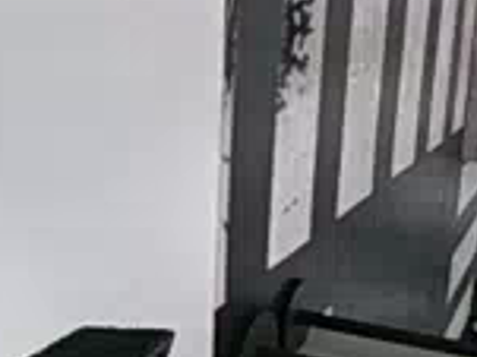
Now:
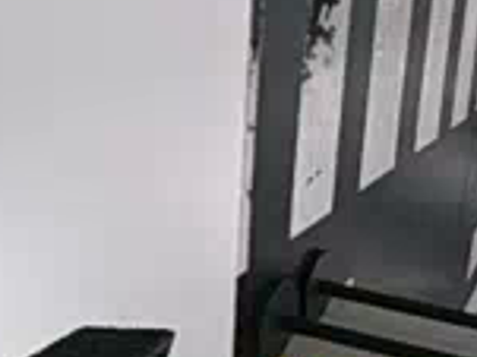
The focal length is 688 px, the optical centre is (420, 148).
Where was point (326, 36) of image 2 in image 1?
[300, 64]
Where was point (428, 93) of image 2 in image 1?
[403, 117]
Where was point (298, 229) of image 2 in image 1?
[276, 258]
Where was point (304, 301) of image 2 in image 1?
[283, 332]
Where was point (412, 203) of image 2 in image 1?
[389, 228]
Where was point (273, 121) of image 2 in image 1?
[248, 151]
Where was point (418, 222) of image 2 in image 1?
[397, 247]
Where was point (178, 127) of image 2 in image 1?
[151, 175]
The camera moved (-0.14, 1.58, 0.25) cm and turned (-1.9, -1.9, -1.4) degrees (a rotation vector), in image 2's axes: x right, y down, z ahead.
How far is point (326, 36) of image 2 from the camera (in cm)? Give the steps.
Match in image 1: (300, 64)
Lens distortion: small
Without the rotation = (300, 64) rotated by (1.9, 1.9, 1.4) degrees = (325, 39)
Shift in y = 39 - 36 = 3 px, too small to triangulate
Depth ≈ 267.7 cm
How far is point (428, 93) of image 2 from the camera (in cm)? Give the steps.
Match in image 1: (403, 117)
Lens distortion: small
Without the rotation = (403, 117) rotated by (1.9, 1.9, 1.4) degrees = (427, 94)
Shift in x = 427 - 428 = -1 px, too small to triangulate
Depth ≈ 432.5 cm
